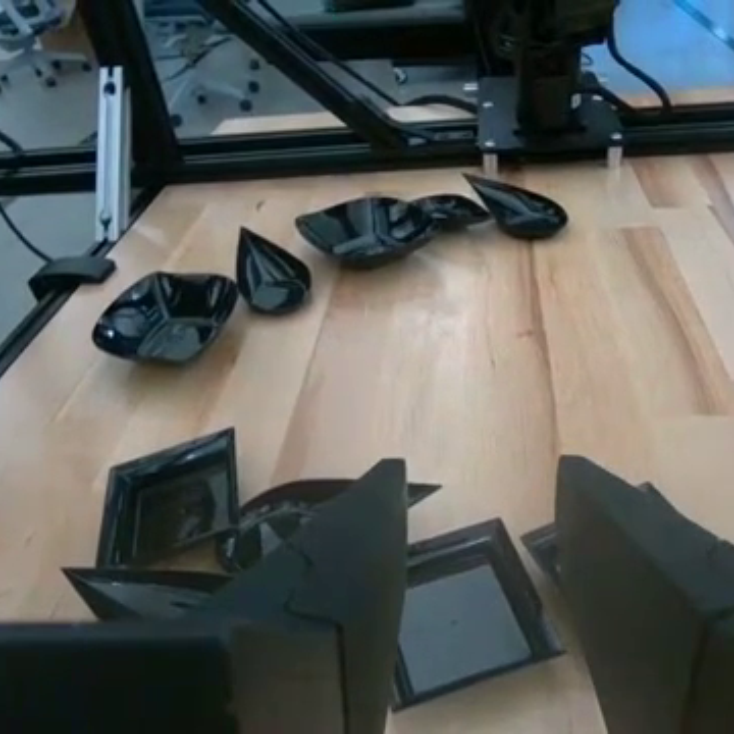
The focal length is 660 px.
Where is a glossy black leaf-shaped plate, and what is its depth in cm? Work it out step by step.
Location: (160, 325)
Edges: (103, 314), (227, 319)
Size in the image = √((227 - 103)² + (319 - 314)²) = 124 px
True size ≈ 7.5 cm
Distance = focal length · true size / size in the image = 660 · 7.5 / 124 = 39.9 cm
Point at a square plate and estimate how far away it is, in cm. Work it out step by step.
Location: (474, 631)
Edges: (430, 538), (478, 679)
Size in the image = √((478 - 430)² + (679 - 538)²) = 149 px
True size ≈ 6.0 cm
Distance = focal length · true size / size in the image = 660 · 6.0 / 149 = 26.6 cm
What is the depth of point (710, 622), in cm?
6.0
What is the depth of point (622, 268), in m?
0.45
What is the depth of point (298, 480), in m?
0.31
